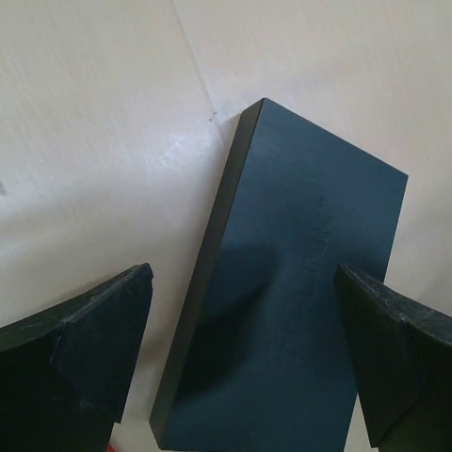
1. So how far away from us is the black box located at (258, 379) in this picture? Roughly is fine.
about 165 mm
2. Determine the left-right offset of the black box from the fingertips. Roughly is fine.
right 6 mm
